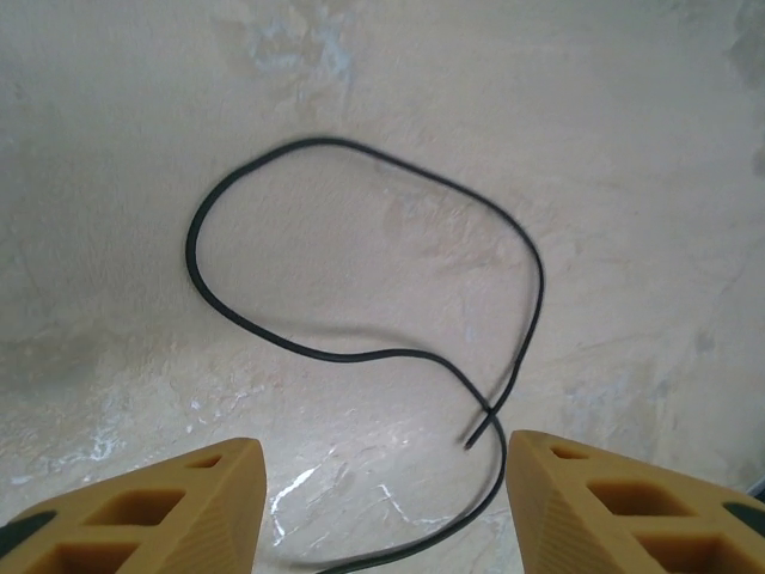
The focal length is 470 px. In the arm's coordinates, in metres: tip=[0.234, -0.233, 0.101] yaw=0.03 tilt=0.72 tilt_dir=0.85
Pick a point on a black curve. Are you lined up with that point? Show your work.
Black curve: pixel (203, 287)
Where the gripper would land, going straight down: (258, 387)
Offset right in the image: about -0.020 m
Offset up in the image: about 0.037 m
Image right, in the arm's axes = (cos(yaw), sin(yaw)) = (cos(0.03), sin(0.03)) = (1.000, 0.030)
Image up, in the arm's axes = (-sin(yaw), cos(yaw)) = (-0.030, 1.000)
Move = offset right * image right + offset up * image up = -0.020 * (1.000, 0.030) + 0.037 * (-0.030, 1.000) = (-0.021, 0.036) m
New position = tip + move = (0.234, -0.233) + (-0.021, 0.036) = (0.213, -0.197) m
Distance to move = sqrt((-0.021)^2 + 0.036^2) = 0.042 m
Lined up (within 0.02 m)? 0.042 >= 0.02, so no
